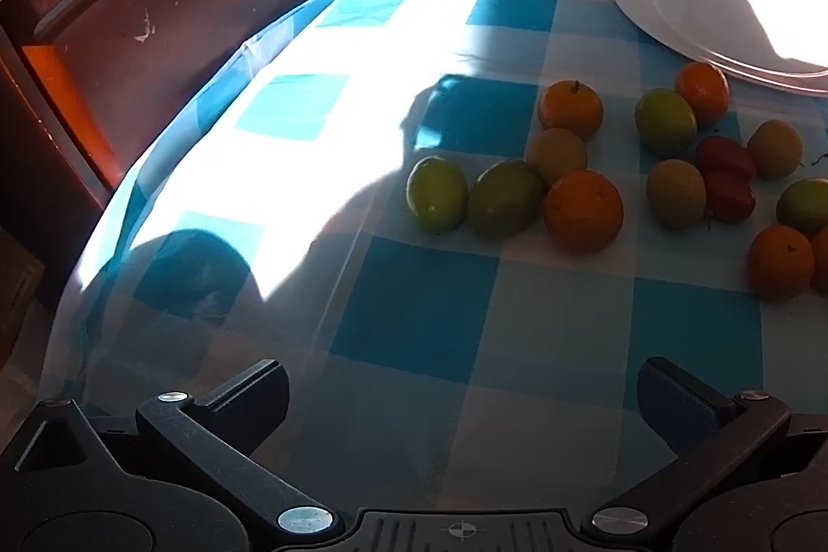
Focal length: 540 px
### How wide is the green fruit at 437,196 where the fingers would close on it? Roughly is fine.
1 inch

